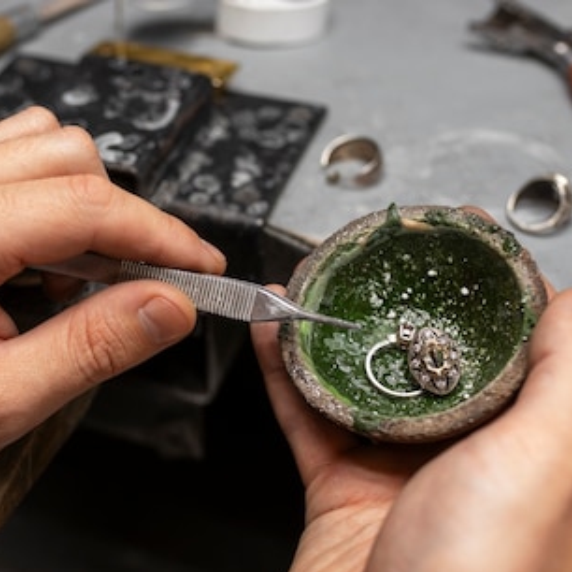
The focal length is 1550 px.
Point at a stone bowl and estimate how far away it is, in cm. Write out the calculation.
Location: (419, 296)
Opposite edges: (292, 376), (535, 264)
Apparent span = sqrt((535 - 292)^2 + (376 - 264)^2) = 268 px
Physical span ≈ 7.8 cm
Depth = focal length * physical span / apparent span = 1550 * 7.8 / 268 = 45.1 cm
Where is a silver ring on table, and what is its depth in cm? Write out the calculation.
Location: (543, 197)
Opposite edges: (509, 221), (571, 187)
Apparent span = sqrt((571 - 509)^2 + (221 - 187)^2) = 71 px
Physical span ≈ 2.3 cm
Depth = focal length * physical span / apparent span = 1550 * 2.3 / 71 = 50.2 cm
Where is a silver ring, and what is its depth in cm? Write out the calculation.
Location: (419, 361)
Opposite edges: (365, 356), (460, 365)
Apparent span = sqrt((460 - 365)^2 + (365 - 356)^2) = 95 px
Physical span ≈ 2.8 cm
Depth = focal length * physical span / apparent span = 1550 * 2.8 / 95 = 45.7 cm
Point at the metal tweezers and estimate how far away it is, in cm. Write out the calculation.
Location: (199, 288)
Opposite edges: (34, 266), (359, 326)
Apparent span = sqrt((359 - 34)^2 + (326 - 266)^2) = 330 px
Physical span ≈ 9.2 cm
Depth = focal length * physical span / apparent span = 1550 * 9.2 / 330 = 43.2 cm
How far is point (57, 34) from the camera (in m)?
0.61
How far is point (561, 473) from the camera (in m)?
0.38
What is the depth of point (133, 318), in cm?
42.2
